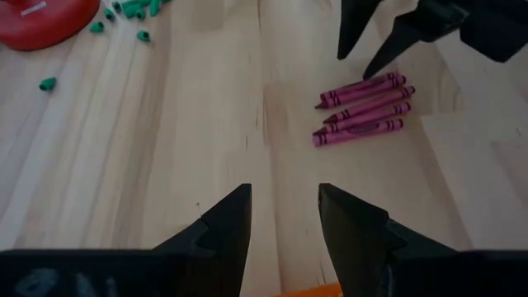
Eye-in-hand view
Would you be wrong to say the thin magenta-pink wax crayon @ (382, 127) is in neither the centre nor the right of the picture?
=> yes
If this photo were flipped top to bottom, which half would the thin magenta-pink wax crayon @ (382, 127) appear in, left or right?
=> right
